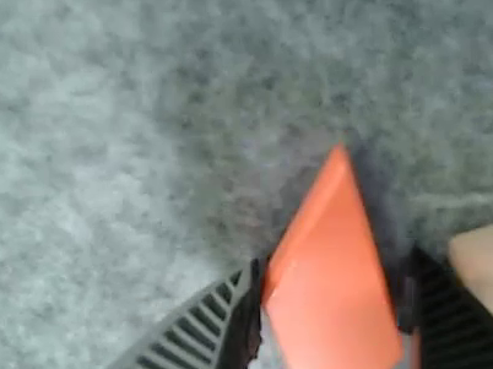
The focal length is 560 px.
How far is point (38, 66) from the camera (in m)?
0.092
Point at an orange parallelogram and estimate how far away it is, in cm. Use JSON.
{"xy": [331, 300], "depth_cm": 10.5}
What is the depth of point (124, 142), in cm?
9.9
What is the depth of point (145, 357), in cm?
9.1
